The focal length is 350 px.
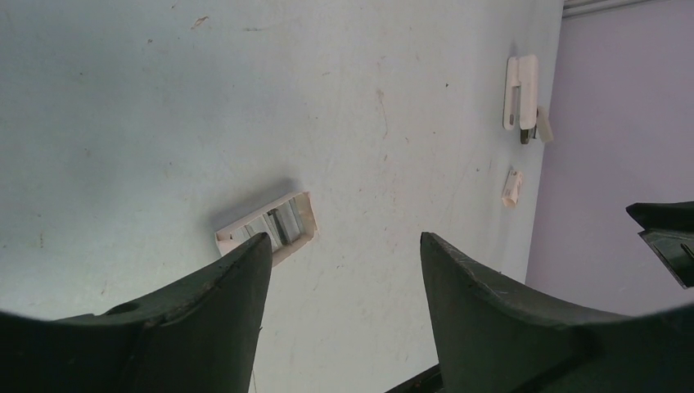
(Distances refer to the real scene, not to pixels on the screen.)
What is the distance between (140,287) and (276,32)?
0.154 meters

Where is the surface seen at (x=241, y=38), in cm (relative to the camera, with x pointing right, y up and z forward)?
(-5.7, 8.5, 18.7)

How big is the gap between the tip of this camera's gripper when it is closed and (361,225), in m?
0.135

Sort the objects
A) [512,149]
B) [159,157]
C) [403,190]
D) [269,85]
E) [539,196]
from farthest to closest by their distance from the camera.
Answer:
[539,196] → [512,149] → [403,190] → [269,85] → [159,157]

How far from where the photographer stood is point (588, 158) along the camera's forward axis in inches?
29.18

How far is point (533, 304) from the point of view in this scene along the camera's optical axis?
0.241 ft

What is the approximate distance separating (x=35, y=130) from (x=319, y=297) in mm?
186

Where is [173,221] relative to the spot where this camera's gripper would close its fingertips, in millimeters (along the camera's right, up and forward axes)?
(-83, 6, 20)

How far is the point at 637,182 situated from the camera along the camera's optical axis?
0.685 metres

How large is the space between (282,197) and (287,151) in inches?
1.13

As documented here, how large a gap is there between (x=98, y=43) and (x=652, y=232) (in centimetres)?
47.9

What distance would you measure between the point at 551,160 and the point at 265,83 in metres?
0.770

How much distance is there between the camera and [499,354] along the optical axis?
0.071m

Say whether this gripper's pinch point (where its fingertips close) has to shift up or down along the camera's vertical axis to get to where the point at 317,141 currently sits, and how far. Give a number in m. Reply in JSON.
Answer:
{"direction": "up", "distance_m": 0.056}

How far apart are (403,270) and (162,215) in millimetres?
237

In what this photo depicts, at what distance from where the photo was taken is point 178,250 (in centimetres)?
17.3

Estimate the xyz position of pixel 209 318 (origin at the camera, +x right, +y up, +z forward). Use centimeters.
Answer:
(-3.3, -2.8, 8.2)

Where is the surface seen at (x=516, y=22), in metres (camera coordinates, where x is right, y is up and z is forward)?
(0.256, 0.267, 0.531)

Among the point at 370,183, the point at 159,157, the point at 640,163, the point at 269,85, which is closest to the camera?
the point at 159,157

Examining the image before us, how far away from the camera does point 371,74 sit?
275 millimetres

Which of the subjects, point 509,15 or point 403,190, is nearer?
point 403,190

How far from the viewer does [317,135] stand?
0.776ft

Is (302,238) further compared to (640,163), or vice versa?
(640,163)

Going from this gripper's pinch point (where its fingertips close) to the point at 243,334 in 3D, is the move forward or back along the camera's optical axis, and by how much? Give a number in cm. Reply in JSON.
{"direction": "back", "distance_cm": 4.2}

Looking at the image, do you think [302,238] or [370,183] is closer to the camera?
[302,238]

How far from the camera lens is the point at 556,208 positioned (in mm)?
768

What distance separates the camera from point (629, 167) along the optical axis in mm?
696
